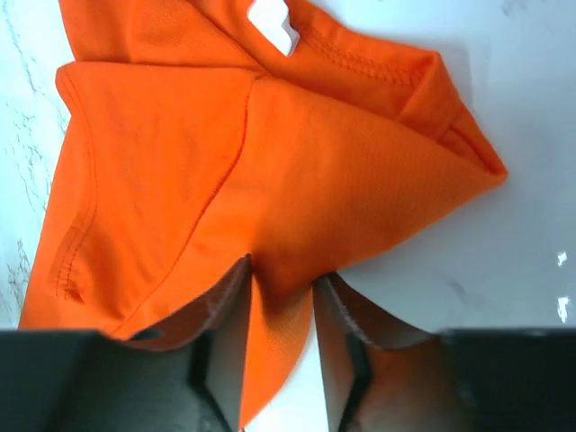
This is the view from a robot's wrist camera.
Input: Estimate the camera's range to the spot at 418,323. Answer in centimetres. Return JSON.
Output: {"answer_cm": 13.3}
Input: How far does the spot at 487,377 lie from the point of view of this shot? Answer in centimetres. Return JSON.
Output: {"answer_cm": 3.1}
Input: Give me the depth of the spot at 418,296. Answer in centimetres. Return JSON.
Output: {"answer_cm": 13.1}
